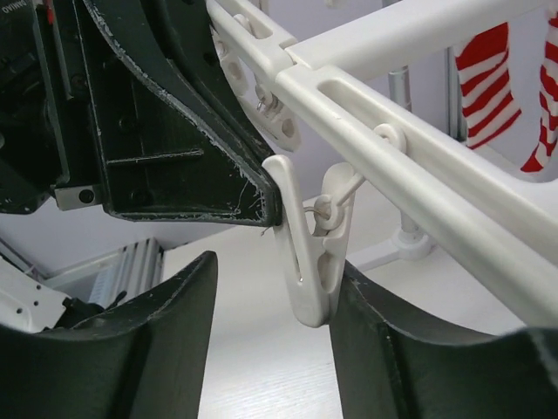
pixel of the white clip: <301, 261>
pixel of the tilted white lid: Not in frame.
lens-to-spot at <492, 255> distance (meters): 0.070
